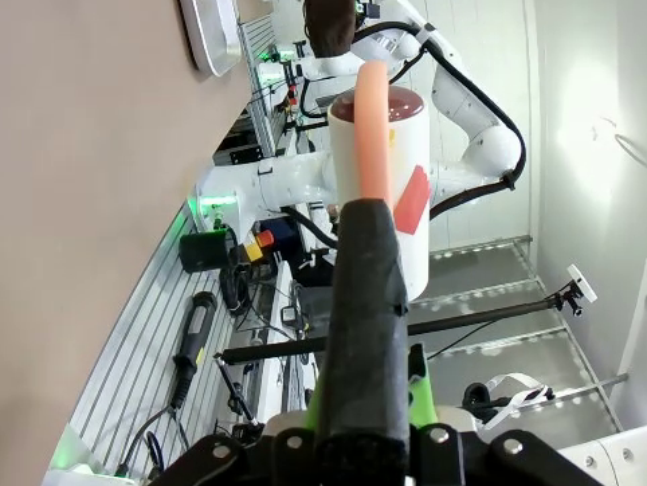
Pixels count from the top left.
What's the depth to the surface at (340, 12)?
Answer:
788 mm
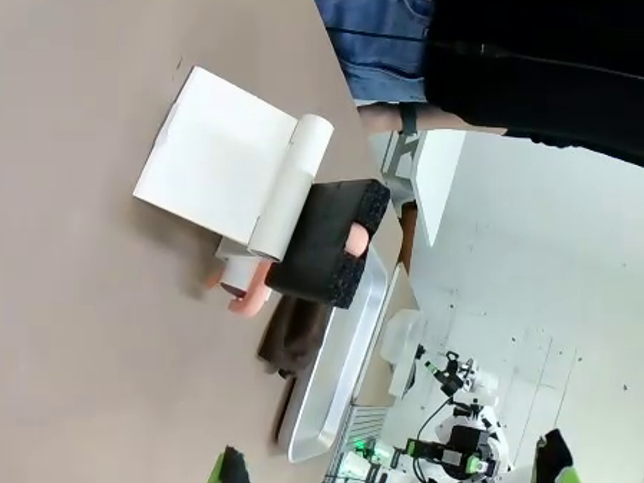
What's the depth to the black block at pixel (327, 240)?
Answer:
343 mm
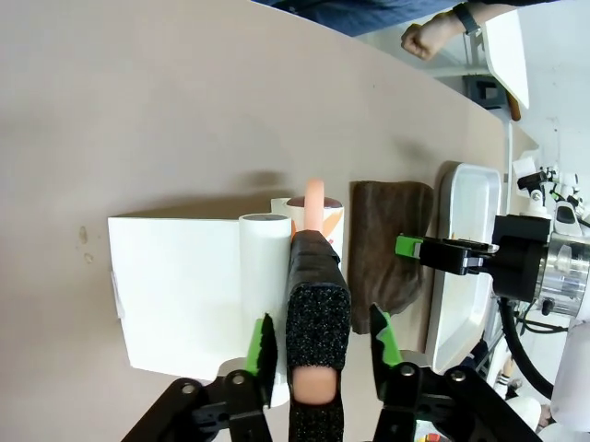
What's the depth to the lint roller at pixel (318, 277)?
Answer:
106 mm
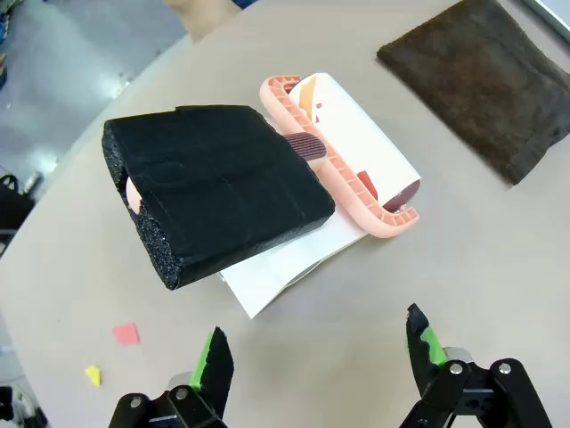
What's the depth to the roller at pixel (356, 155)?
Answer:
196 mm
